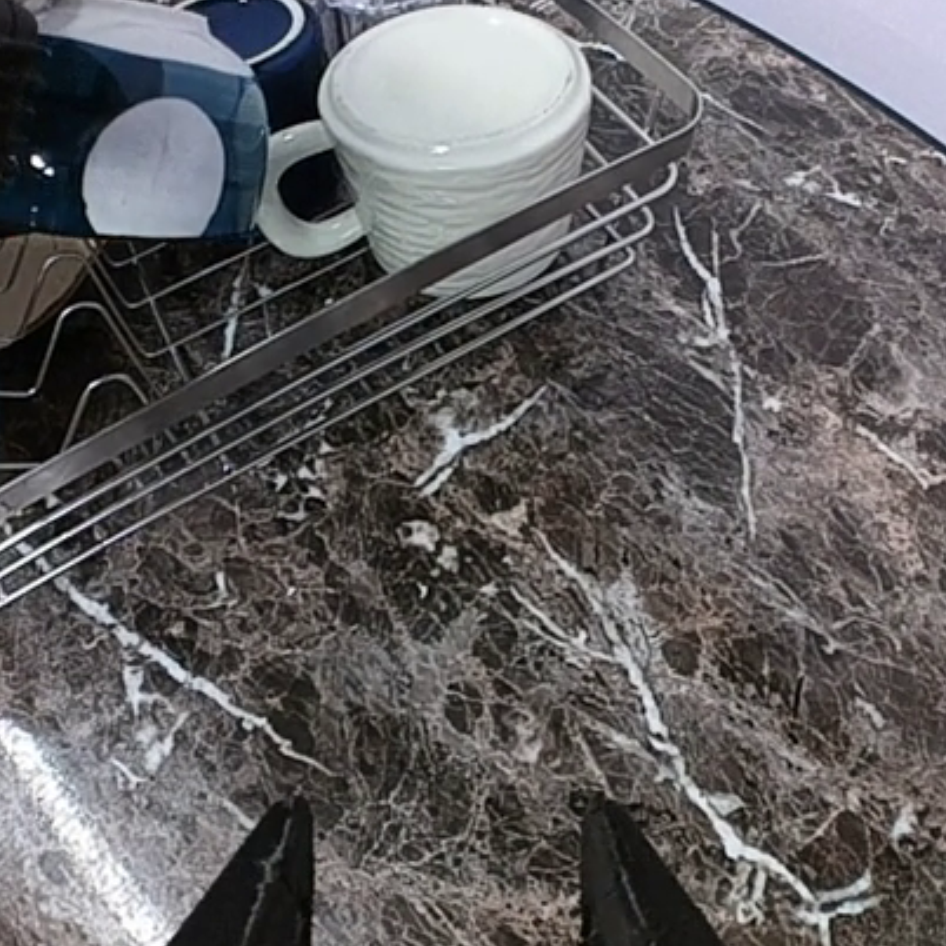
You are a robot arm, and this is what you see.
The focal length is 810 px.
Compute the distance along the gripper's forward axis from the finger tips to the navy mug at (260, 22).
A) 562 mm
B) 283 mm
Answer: B)
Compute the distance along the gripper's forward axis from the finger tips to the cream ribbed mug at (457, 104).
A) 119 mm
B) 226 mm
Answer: B)
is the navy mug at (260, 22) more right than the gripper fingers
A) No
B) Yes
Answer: A)
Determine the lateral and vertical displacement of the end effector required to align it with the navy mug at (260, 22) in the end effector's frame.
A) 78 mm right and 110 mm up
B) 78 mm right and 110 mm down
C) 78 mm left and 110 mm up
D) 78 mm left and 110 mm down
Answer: C)
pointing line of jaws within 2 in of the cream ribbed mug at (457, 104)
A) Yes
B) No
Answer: B)
